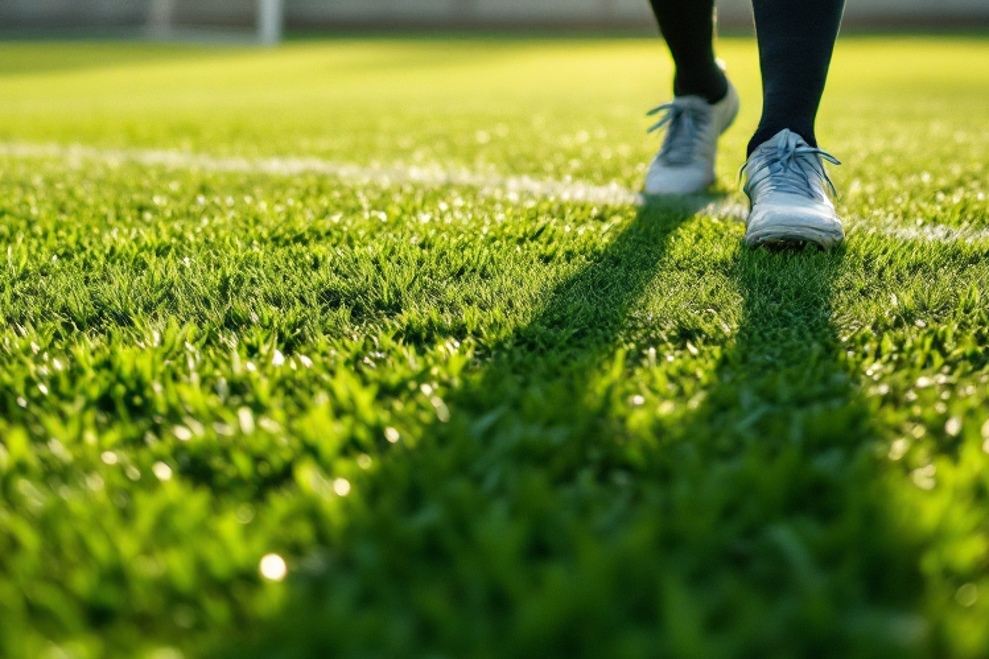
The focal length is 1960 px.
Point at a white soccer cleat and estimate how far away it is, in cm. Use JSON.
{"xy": [689, 143], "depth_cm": 283.7}
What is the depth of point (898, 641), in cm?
144.9
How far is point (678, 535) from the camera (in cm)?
155.8
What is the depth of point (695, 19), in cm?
286.3
